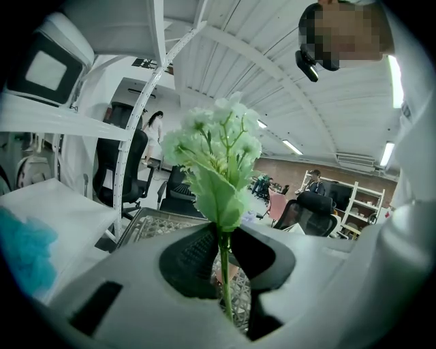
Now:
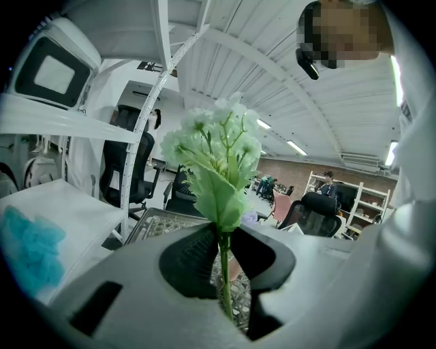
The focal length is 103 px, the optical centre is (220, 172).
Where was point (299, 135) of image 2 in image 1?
[295, 134]
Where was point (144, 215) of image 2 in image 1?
[136, 215]
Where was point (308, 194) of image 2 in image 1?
[304, 193]
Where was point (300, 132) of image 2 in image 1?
[295, 132]
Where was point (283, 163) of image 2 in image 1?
[279, 163]
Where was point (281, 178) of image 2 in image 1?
[277, 177]
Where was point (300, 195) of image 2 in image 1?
[296, 194]
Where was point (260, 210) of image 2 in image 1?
[256, 209]
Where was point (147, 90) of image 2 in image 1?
[141, 87]
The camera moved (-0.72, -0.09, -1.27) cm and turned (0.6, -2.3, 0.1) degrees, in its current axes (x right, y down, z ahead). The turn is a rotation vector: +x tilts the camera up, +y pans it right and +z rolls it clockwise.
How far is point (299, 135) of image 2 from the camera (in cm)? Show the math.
In image 1: (295, 134)
Lens distortion: too large to triangulate
Estimated depth ~ 290.2 cm
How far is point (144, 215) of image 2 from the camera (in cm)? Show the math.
In image 1: (136, 215)
Lens distortion: too large to triangulate
Estimated depth ~ 44.3 cm
